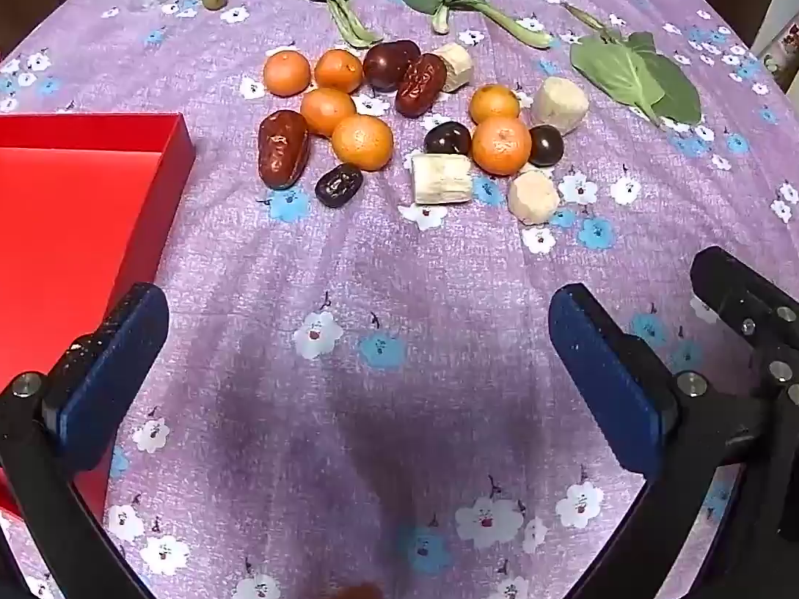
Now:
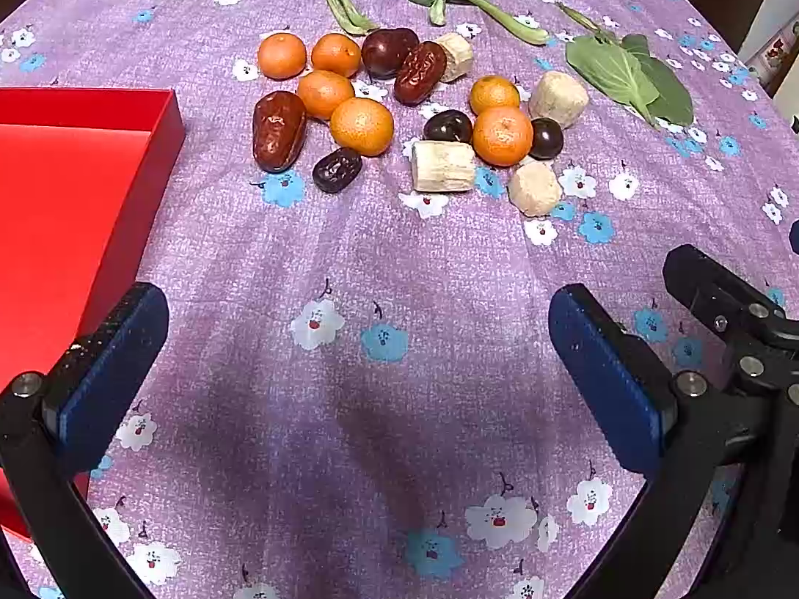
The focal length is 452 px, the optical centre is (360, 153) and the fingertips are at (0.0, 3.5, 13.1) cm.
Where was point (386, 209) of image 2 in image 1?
[385, 222]
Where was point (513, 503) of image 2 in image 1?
[501, 505]
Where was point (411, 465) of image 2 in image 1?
[405, 467]
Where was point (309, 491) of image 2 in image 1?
[309, 491]
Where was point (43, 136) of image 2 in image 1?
[60, 159]
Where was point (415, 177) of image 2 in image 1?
[414, 189]
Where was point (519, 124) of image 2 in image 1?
[516, 133]
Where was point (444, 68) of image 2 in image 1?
[445, 79]
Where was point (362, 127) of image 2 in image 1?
[361, 144]
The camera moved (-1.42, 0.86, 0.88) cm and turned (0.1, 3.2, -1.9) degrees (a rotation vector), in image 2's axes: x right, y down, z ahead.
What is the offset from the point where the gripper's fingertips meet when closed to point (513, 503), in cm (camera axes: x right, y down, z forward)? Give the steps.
Match in image 1: (501, 505)
Lens distortion: too large to triangulate
Depth ≈ 13.2 cm
Right of the camera ≈ 6.1 cm
Down from the camera ≈ 13.9 cm
From the fingertips = (right, down, depth) - fingertips = (6.1, 13.9, 13.2) - (0.0, 3.5, 13.1) = (6.1, 10.4, 0.1) cm
If I closed now, would that point be between the fingertips? no
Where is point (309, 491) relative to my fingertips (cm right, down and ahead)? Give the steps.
Match in image 1: (309, 491)
Lens distortion: too large to triangulate
Depth ≈ 13.4 cm
Right of the camera ≈ -1.9 cm
Down from the camera ≈ 12.7 cm
From the fingertips = (right, down, depth) - fingertips = (-1.9, 12.7, 13.4) - (0.0, 3.5, 13.1) = (-1.9, 9.2, 0.3) cm
If I closed now, would that point be between the fingertips? no
